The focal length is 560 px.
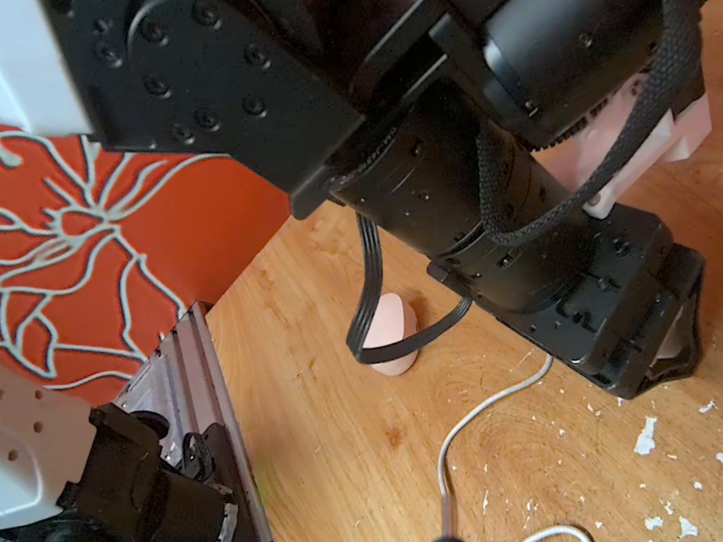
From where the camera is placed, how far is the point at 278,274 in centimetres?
62.7

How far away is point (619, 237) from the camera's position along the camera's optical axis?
22.8 cm

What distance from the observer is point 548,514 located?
0.29m

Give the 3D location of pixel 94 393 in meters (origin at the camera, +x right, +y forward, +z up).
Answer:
(-0.313, 0.736, -0.138)

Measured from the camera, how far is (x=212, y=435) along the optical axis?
53.8 centimetres

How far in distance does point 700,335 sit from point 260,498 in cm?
35.1

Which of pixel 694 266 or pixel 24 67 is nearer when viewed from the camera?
pixel 24 67

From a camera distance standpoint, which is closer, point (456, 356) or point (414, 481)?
point (414, 481)

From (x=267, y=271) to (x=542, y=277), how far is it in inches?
18.21

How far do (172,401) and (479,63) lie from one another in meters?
0.57

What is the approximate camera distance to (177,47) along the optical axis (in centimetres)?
14.9

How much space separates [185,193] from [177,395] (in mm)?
210

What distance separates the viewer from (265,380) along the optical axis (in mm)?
541

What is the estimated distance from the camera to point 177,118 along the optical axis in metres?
0.16

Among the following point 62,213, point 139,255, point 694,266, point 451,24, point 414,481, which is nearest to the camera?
point 451,24

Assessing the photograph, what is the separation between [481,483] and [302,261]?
0.34m

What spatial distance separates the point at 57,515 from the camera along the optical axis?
0.36 m

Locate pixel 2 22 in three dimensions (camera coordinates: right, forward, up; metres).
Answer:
(-0.087, 0.156, 0.057)

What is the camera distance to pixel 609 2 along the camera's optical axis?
0.14 metres

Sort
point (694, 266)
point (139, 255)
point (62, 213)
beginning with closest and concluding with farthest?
1. point (694, 266)
2. point (62, 213)
3. point (139, 255)

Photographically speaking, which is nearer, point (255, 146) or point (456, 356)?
point (255, 146)

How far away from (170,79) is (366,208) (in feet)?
0.22

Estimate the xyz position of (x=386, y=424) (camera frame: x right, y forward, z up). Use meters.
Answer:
(0.020, 0.405, -0.103)
